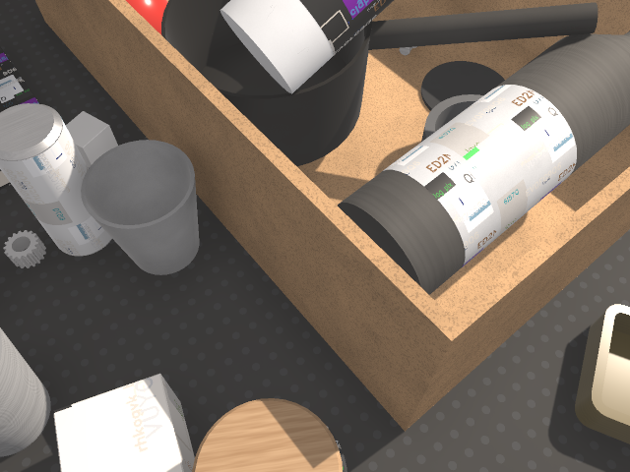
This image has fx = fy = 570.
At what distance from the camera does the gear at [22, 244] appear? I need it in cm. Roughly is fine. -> 49 centimetres
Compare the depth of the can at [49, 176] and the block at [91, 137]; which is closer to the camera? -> the can
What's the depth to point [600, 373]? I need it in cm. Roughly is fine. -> 40 centimetres
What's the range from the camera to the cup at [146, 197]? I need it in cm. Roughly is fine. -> 48 centimetres
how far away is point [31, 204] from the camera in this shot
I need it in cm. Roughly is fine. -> 42 centimetres
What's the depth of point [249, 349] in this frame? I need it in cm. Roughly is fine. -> 44 centimetres
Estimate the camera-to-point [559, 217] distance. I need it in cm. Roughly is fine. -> 51 centimetres
